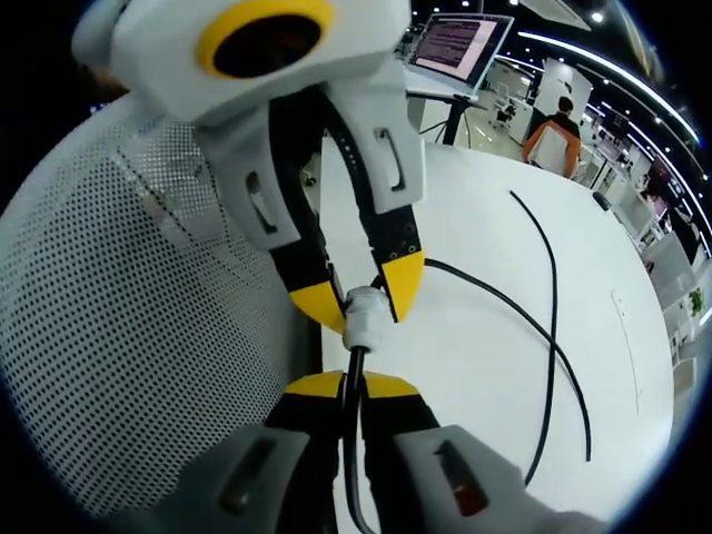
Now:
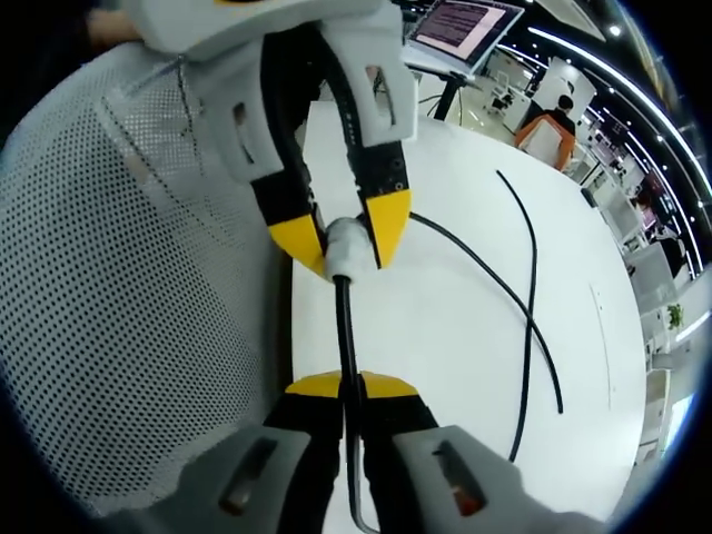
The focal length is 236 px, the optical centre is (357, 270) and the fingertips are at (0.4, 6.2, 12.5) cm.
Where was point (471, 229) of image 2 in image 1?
[489, 258]
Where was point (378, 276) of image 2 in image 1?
[397, 326]
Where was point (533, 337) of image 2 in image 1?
[557, 360]
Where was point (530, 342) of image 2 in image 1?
[554, 364]
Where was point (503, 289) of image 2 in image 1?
[524, 319]
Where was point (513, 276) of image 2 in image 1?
[533, 302]
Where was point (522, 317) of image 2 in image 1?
[545, 343]
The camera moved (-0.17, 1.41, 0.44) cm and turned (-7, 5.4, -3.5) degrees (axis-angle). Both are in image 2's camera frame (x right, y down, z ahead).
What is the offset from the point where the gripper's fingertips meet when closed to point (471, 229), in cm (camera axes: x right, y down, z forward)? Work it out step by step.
Same point in image 1: (489, 258)
Lens distortion: too large to triangulate
Depth ≈ 28.6 cm
Right of the camera ≈ 15.3 cm
Down from the camera ≈ -5.4 cm
From the fingertips = (right, down, depth) - fingertips = (15.3, -5.4, 28.6) - (0.4, 6.2, 12.5) = (14.9, -11.6, 16.1) cm
If I closed now, would that point be between the fingertips? no
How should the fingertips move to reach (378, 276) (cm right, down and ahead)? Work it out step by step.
Same point in image 1: (397, 326)
Lens distortion: too large to triangulate
Depth ≈ 22.6 cm
Right of the camera = (x - centre x) * depth / focal length = (378 - 357) * 22.6 / 236 = 2.0 cm
Down from the camera = (y - centre y) * depth / focal length = (276 - 270) * 22.6 / 236 = 0.6 cm
From the fingertips = (right, down, depth) - fingertips = (2.0, 0.6, 22.6) - (0.4, 6.2, 12.5) = (1.6, -5.6, 10.1) cm
If I closed now, would that point be between the fingertips? no
